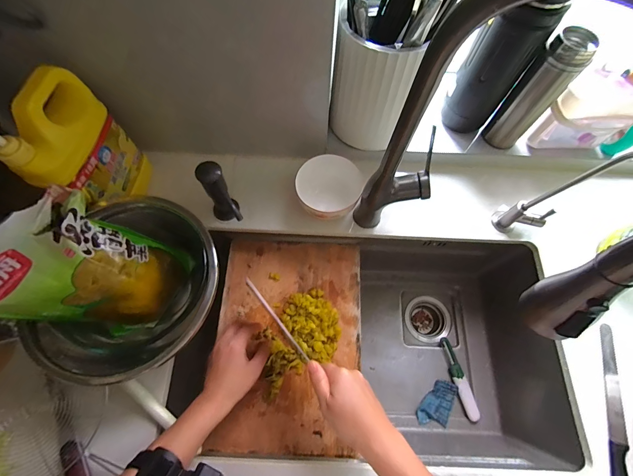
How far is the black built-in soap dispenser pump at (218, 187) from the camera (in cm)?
49.2
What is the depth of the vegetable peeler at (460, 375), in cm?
62.9
